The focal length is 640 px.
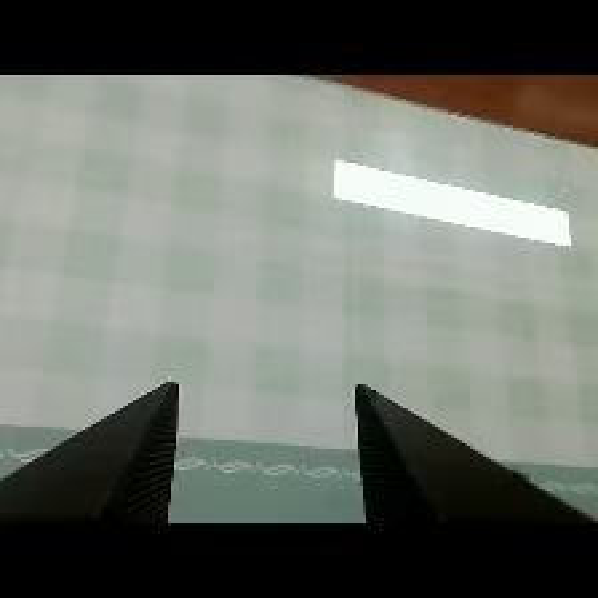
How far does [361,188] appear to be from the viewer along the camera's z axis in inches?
23.65

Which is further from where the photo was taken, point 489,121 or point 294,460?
point 489,121

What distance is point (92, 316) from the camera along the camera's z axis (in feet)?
1.565

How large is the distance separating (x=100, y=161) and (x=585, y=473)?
0.493 meters

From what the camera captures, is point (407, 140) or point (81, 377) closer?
point (81, 377)

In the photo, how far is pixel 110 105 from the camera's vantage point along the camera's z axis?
547mm

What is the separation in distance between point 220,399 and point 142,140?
0.761ft

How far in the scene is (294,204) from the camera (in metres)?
0.570

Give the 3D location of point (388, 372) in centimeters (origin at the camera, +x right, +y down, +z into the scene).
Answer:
(9.2, 5.3, 53.7)

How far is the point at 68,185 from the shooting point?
50.9 cm

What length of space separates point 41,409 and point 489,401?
0.365m

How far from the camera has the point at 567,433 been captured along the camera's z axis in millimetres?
569

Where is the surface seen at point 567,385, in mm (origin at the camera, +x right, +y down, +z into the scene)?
(265, 70, 588)

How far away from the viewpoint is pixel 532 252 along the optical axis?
2.089 feet

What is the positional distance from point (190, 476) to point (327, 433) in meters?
0.111

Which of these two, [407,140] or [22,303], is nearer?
[22,303]

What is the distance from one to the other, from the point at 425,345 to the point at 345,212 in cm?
14.0

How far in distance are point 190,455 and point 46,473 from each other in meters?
0.392

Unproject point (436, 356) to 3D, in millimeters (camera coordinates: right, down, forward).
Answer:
(137, 41, 557)

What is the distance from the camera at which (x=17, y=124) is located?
1.688ft

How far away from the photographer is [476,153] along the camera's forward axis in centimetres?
67.0
